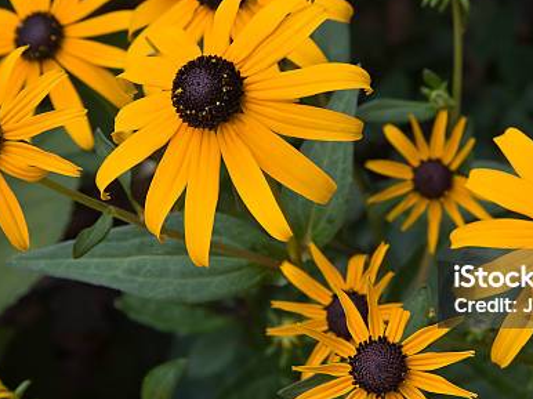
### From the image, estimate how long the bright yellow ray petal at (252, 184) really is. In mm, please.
29 mm.

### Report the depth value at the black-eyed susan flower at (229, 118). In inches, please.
12.7 in.

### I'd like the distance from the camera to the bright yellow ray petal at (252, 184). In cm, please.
31.5 cm.

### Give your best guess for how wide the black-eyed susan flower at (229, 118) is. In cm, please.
5.9 cm.

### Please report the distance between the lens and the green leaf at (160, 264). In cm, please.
35.8 cm.

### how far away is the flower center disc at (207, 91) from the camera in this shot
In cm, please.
31.6 cm.

